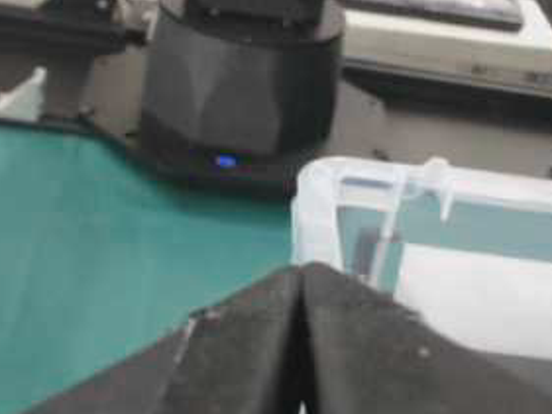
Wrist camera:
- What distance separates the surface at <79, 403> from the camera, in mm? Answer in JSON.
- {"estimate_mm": 106}
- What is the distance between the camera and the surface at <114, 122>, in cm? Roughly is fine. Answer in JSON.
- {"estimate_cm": 80}
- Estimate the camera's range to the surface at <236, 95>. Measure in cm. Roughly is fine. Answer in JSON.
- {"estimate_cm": 75}
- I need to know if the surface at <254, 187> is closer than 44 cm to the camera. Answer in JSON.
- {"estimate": false}
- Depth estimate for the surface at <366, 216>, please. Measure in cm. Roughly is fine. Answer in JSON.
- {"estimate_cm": 50}
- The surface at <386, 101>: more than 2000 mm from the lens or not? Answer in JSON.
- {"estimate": false}
